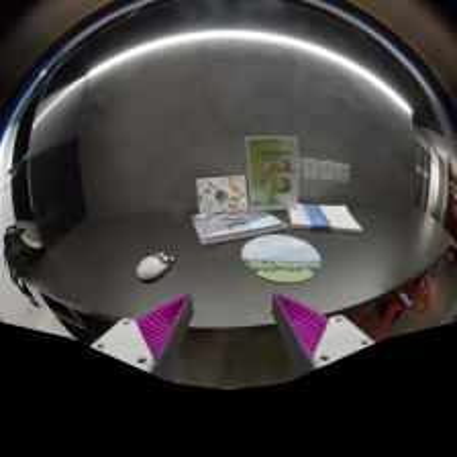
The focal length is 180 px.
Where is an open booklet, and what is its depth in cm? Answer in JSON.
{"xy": [231, 213], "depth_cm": 73.3}
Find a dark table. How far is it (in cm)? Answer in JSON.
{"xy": [123, 241], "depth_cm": 56.4}
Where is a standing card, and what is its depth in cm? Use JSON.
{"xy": [272, 168], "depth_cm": 68.1}
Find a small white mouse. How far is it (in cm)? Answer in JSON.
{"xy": [156, 266], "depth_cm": 39.5}
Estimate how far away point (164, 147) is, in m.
0.700
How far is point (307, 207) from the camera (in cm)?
75.0
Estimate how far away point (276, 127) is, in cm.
67.7
